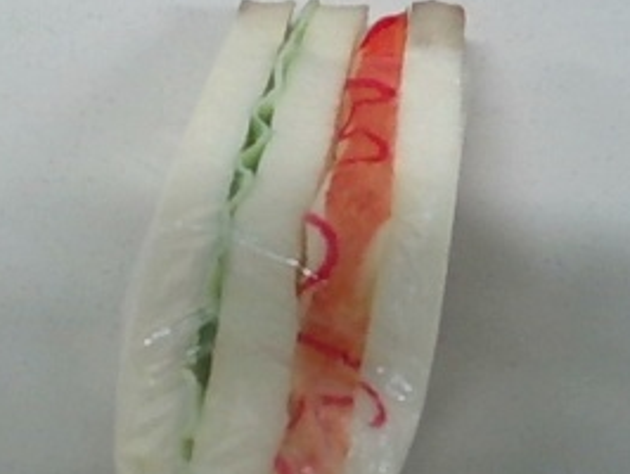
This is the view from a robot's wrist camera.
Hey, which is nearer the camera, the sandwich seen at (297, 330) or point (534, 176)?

sandwich seen at (297, 330)

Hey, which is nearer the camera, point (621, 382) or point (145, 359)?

point (145, 359)

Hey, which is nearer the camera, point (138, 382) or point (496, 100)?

point (138, 382)

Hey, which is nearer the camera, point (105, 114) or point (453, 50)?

point (453, 50)

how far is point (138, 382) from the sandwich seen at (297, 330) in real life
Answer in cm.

2.7

